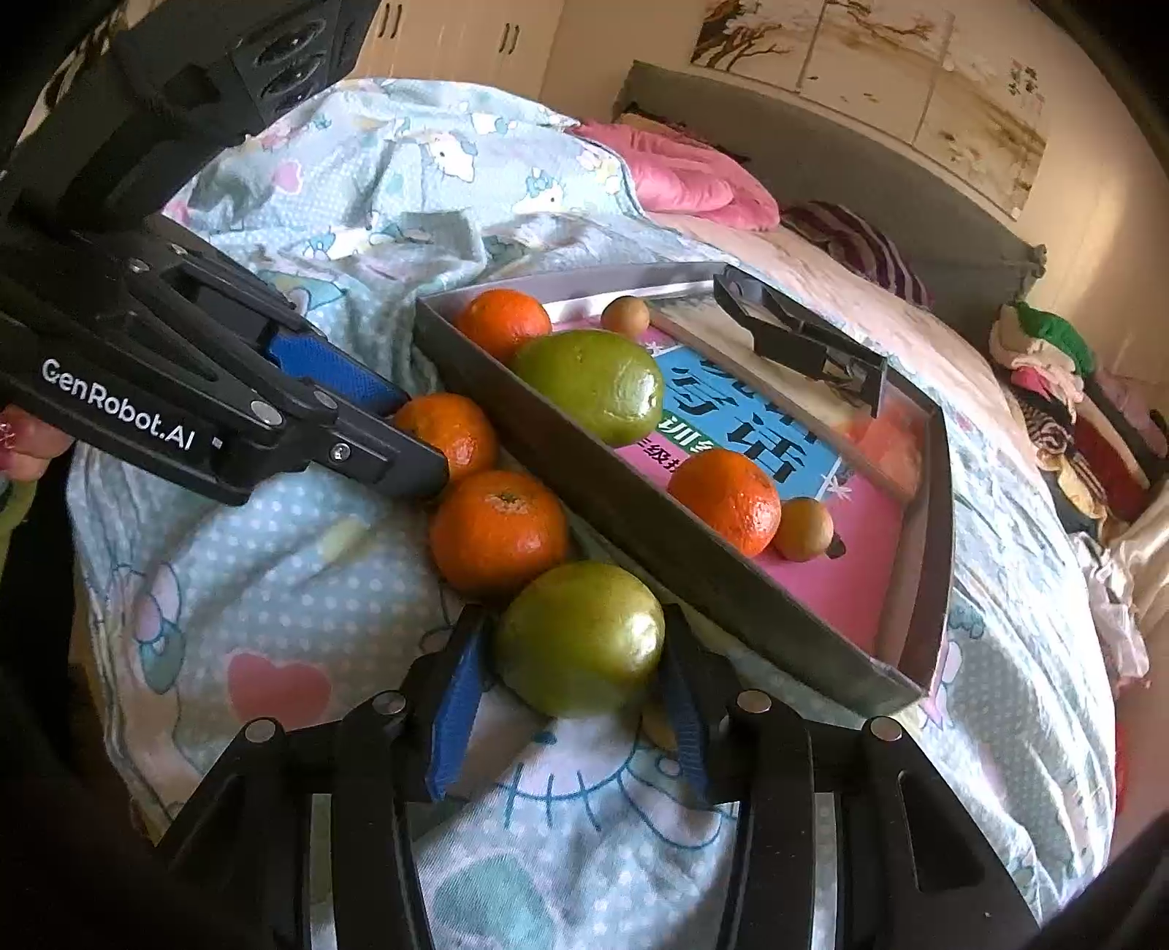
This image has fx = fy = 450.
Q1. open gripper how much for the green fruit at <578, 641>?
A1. My estimate is 37 mm.

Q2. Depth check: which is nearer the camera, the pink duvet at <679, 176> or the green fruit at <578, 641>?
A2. I'd say the green fruit.

